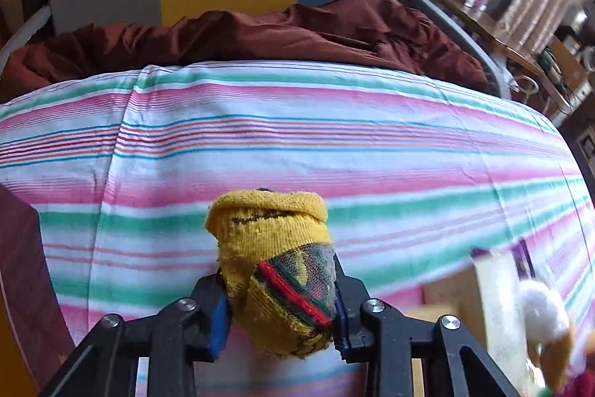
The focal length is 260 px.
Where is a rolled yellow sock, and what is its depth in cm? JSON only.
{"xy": [276, 263], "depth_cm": 8.3}
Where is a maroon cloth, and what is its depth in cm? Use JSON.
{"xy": [238, 34], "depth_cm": 22.6}
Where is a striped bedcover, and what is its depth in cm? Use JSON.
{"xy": [323, 153], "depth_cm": 19.1}
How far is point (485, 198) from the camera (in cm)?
20.0
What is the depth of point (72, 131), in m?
0.172
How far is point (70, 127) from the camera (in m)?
0.173
